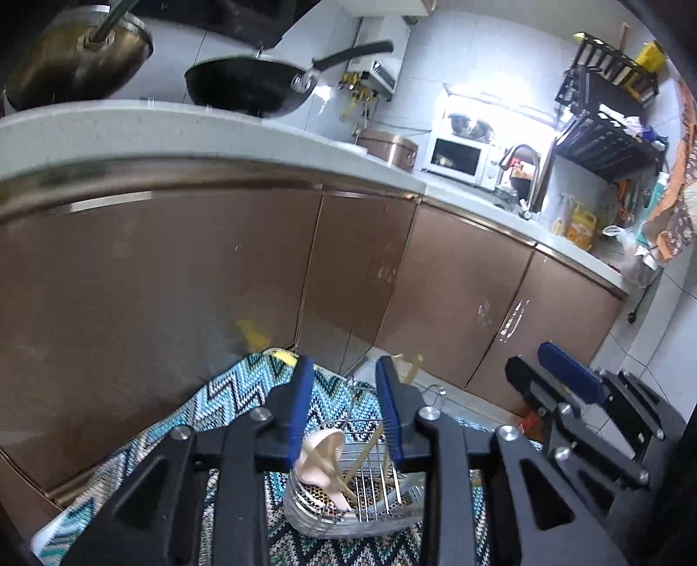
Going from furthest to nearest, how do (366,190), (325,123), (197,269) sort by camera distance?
(325,123) > (366,190) > (197,269)

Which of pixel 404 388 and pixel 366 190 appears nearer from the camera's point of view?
pixel 404 388

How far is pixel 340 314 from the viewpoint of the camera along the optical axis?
696mm

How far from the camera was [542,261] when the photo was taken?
2.413ft

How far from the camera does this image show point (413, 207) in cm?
88.0

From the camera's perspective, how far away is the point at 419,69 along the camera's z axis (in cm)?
115.4

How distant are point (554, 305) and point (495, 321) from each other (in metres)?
0.243

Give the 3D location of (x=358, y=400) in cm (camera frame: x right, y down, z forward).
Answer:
(2.1, 16.2, 38.0)

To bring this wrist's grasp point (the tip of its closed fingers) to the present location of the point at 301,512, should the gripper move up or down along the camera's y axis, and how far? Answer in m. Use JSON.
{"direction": "down", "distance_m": 0.130}

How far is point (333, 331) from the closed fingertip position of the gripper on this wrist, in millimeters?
578

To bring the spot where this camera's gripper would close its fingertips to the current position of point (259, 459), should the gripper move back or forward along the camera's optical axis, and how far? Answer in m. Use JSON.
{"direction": "back", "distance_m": 0.070}

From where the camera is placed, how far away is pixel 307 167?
0.348 m

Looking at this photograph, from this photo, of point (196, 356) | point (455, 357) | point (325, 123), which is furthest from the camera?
point (325, 123)

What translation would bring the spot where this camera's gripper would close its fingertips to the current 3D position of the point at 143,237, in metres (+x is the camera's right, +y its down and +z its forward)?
(-0.185, -0.086, 0.062)

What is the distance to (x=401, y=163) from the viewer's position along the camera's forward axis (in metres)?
1.206

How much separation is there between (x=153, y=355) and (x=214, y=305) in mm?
102

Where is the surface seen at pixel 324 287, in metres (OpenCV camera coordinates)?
(-0.041, -0.013, 0.556)

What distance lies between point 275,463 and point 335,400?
1.075 feet

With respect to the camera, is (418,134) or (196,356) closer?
(196,356)

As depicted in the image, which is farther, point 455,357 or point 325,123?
point 325,123

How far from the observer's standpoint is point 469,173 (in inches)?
47.88

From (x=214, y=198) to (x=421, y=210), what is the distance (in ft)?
2.689

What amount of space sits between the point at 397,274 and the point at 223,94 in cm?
85.8

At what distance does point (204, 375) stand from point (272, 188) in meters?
0.277

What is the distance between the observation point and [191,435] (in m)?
0.061

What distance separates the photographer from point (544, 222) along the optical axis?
1104 millimetres

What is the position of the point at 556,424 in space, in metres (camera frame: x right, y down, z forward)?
(0.098, 0.061, 0.083)
